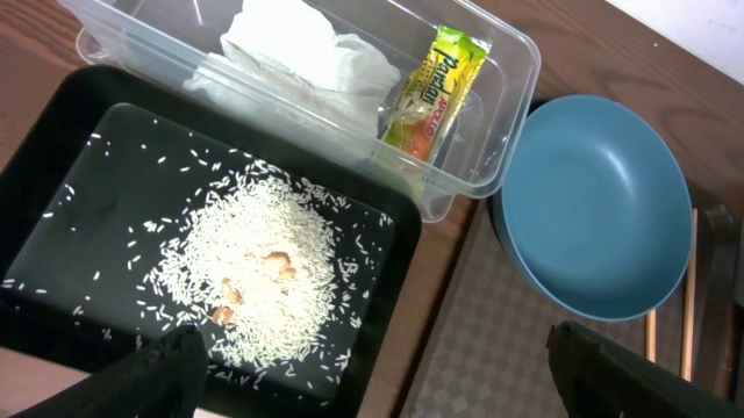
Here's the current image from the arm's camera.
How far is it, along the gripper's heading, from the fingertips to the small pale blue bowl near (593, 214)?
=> 26.9 cm
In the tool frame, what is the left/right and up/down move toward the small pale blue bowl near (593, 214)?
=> Right 22.1 cm; down 9.9 cm
